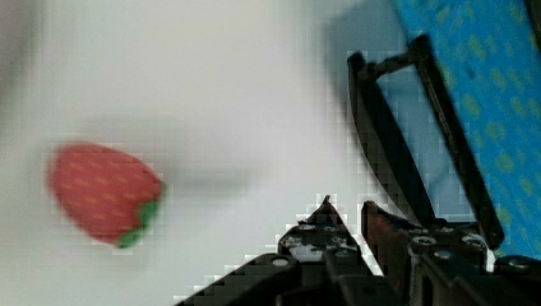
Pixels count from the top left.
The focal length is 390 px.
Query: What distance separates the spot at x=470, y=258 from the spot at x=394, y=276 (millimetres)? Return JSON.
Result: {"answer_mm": 38}
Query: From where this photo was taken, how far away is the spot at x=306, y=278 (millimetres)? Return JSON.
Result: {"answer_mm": 103}
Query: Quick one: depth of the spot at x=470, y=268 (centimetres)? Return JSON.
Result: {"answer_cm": 10.7}
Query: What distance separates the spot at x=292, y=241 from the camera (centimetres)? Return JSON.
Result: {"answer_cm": 12.8}
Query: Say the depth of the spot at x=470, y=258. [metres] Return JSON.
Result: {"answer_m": 0.115}
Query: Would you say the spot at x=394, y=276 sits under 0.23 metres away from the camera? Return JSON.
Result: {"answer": true}
